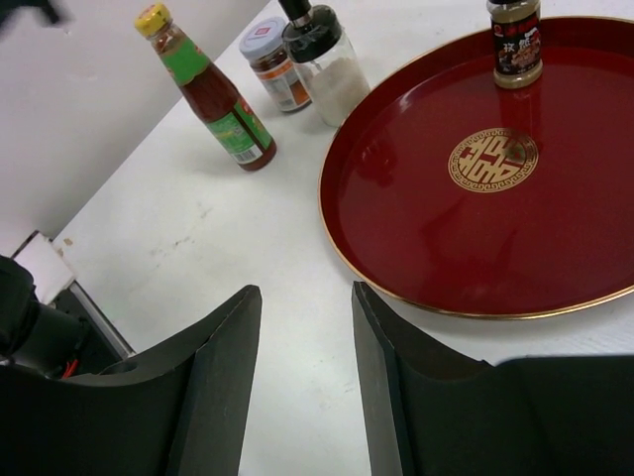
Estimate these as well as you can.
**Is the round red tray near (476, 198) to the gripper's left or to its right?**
That's right.

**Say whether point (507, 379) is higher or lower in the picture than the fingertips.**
In the picture, point (507, 379) appears lower than the fingertips.

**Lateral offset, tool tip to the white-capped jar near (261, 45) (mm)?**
Just about 57 millimeters left.

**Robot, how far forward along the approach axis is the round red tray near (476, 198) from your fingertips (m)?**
It's 0.145 meters.

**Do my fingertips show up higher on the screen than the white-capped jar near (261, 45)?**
No.

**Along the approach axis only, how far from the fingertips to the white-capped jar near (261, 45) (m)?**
Roughly 0.363 meters.

